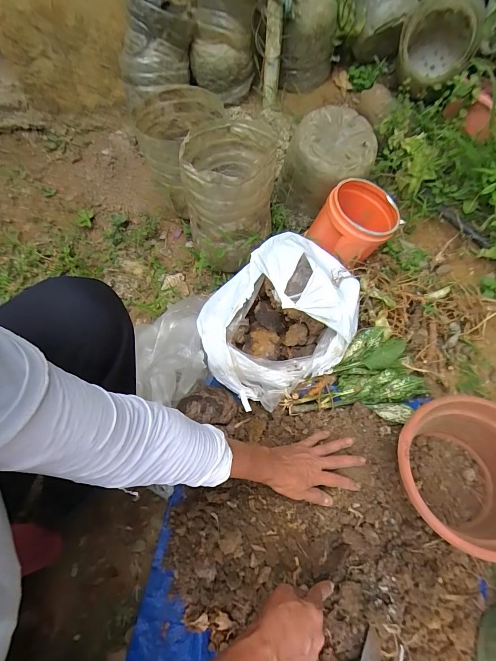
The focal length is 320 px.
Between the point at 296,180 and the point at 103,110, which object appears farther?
the point at 103,110

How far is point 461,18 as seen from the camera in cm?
77.5

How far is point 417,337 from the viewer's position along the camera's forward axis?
68.1 cm

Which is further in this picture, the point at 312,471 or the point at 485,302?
the point at 485,302

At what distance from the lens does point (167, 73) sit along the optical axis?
0.864 meters

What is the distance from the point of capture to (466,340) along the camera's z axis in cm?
67.3

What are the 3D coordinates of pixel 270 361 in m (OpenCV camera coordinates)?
(0.044, 0.060, 0.613)

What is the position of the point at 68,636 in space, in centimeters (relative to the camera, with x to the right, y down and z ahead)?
(-27.5, 47.1, 49.2)

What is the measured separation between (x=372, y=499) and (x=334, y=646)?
20.0 centimetres

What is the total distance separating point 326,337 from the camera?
623 mm

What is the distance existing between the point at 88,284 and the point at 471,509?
0.643 meters

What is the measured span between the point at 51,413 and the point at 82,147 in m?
1.051

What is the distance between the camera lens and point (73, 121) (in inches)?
39.37

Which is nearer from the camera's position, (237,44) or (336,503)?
(336,503)

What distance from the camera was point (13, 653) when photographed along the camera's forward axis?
47.1 cm

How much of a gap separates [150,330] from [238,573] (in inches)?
19.45

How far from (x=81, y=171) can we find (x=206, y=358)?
0.763m

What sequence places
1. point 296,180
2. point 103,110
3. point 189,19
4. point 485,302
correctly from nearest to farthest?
1. point 485,302
2. point 296,180
3. point 189,19
4. point 103,110

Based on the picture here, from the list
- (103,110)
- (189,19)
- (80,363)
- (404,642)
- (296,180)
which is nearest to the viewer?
(80,363)

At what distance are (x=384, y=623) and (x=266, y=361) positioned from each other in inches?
16.14

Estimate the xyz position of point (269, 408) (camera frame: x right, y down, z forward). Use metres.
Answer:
(0.040, 0.147, 0.607)

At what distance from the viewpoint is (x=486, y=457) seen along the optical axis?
20.78 inches

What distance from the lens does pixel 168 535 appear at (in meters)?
0.560
